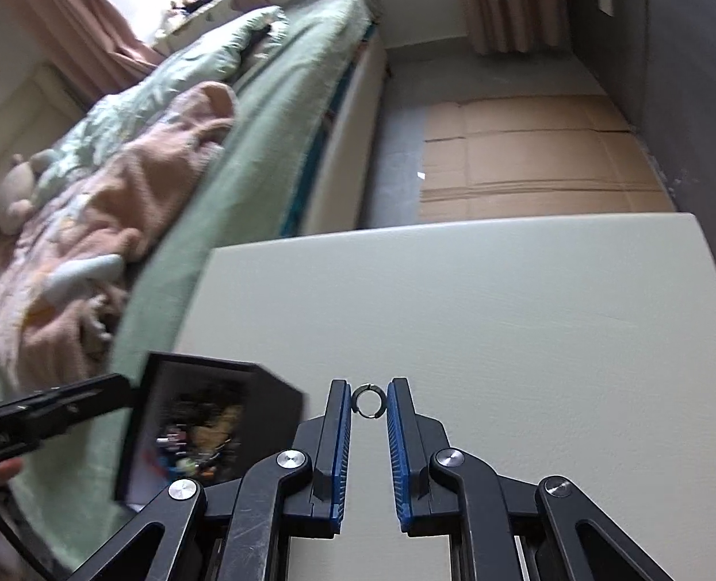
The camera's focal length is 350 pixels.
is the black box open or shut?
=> It's open, with a jumble of small items visible inside.
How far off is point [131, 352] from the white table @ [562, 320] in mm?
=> 408mm
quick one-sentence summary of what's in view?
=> A gripper with blue-lined jaws is at a small dark ring over a white table, with an open black box of small items to the left and a bed with rumpled bedding behind it.
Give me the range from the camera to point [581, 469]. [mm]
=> 150mm
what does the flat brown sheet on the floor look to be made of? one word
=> Cardboard
